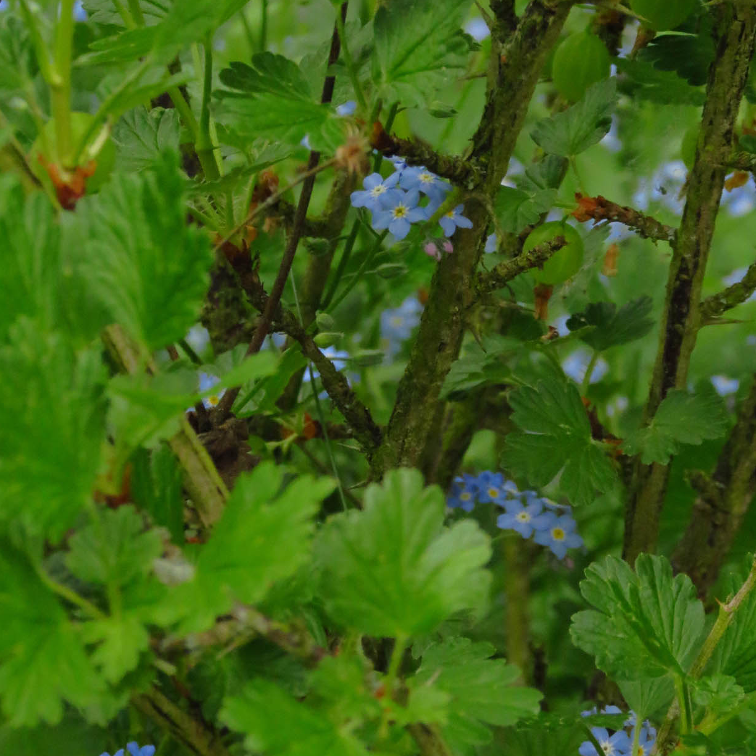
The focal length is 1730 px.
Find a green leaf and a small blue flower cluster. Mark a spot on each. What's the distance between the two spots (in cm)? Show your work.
Green leaf: at (26, 426), depth: about 19.8 cm
Small blue flower cluster: at (518, 510), depth: about 36.0 cm
Gap in the image plane: about 8.5 cm
Depth gap = 36.0 - 19.8 = 16.2 cm
Total distance = sqrt(gap in the image plane^2 + depth gap^2) = sqrt(8.5^2 + 16.2^2) = 18.3 cm
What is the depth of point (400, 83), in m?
0.26
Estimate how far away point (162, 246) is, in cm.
20.7
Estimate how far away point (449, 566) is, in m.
0.20
